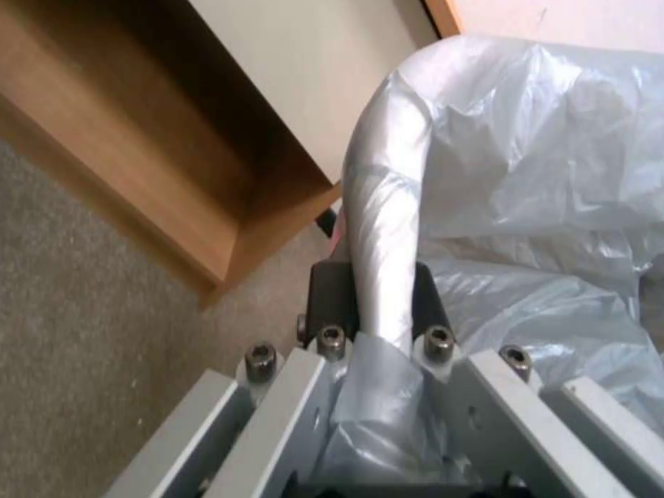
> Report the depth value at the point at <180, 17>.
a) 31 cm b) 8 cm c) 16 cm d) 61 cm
d)
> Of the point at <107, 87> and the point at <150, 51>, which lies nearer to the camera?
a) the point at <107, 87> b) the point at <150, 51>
a)
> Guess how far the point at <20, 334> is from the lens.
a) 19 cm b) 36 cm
b)
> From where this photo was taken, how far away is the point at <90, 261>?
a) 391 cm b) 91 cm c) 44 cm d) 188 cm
c)
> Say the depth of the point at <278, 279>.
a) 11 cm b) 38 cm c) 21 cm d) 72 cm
d)
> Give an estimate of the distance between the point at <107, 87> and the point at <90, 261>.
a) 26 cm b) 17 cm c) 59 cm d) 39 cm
b)
